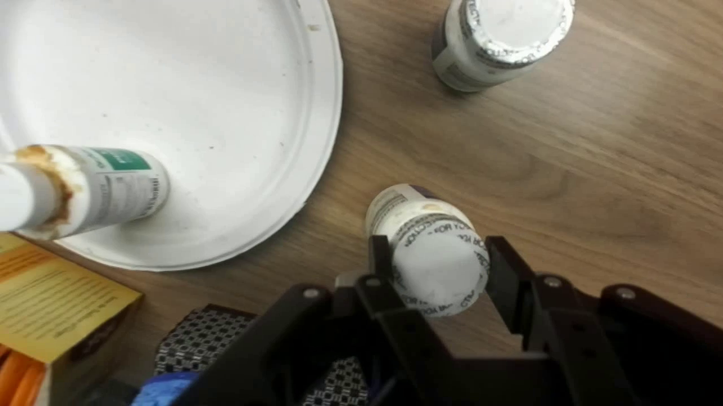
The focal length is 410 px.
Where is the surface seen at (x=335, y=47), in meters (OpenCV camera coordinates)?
(-0.015, -0.084, 0.219)

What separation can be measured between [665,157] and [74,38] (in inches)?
13.79

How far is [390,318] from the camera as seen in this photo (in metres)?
0.100

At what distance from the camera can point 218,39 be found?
0.775 feet

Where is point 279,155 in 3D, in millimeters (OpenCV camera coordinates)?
(-50, -29, 245)

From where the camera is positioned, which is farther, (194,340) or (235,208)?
(235,208)

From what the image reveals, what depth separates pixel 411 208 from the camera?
0.176 meters

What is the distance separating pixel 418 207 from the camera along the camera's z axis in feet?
0.577

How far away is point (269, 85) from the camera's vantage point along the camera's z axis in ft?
0.792

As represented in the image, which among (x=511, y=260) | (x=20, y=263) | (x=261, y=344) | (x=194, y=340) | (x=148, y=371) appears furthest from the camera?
(x=148, y=371)

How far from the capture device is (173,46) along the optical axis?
0.238 meters

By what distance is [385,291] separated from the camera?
0.121 m

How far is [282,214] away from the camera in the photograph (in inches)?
9.38

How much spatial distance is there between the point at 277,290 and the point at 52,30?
200 mm

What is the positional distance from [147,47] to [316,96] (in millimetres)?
105

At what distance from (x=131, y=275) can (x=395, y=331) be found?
0.236 metres

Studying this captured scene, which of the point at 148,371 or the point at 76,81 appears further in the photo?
the point at 148,371
